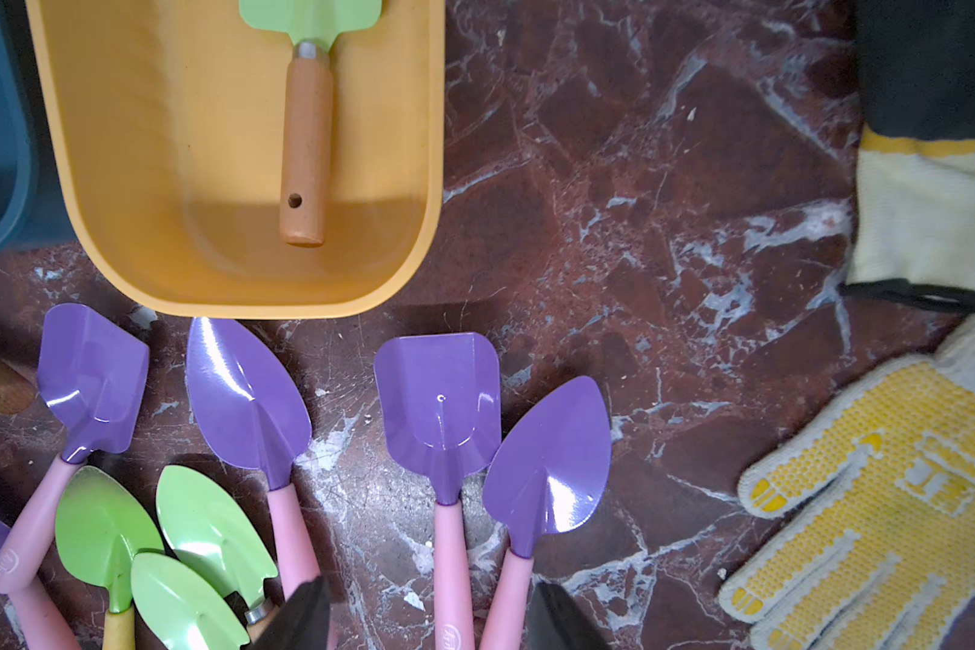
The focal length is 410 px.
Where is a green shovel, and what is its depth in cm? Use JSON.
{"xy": [107, 529], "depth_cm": 28.5}
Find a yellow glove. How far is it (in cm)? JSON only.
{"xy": [862, 582], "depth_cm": 24.3}
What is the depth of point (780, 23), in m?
0.195
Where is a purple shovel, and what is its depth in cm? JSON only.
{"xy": [438, 375], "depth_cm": 23.1}
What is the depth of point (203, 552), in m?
0.287
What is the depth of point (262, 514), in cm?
28.0
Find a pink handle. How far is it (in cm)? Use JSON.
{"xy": [30, 539], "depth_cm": 27.4}
